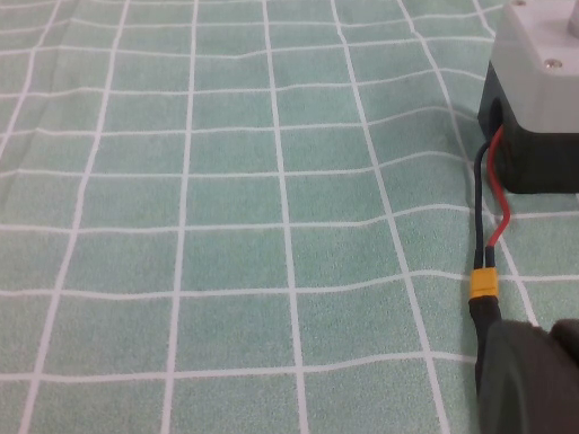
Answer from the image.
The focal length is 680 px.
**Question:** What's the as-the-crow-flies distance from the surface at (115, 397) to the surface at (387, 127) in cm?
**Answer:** The surface at (387, 127) lies at a distance from the surface at (115, 397) of about 20.0 cm.

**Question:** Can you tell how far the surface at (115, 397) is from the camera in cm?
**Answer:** Seen from the camera, the surface at (115, 397) lies at a depth of 25.6 cm.

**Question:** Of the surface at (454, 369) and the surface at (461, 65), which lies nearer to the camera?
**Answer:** Looking at the surface at (454, 369) and the surface at (461, 65), what sits nearer the lens is the surface at (454, 369).

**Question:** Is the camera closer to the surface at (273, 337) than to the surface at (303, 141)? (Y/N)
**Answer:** Y.

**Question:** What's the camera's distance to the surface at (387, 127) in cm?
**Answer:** The range from the camera to the surface at (387, 127) is 37.0 cm.

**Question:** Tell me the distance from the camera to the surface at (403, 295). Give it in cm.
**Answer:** The surface at (403, 295) is at a depth of 27.9 cm.

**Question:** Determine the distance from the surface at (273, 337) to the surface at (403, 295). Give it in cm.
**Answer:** From the surface at (273, 337) to the surface at (403, 295) it is 5.6 cm.

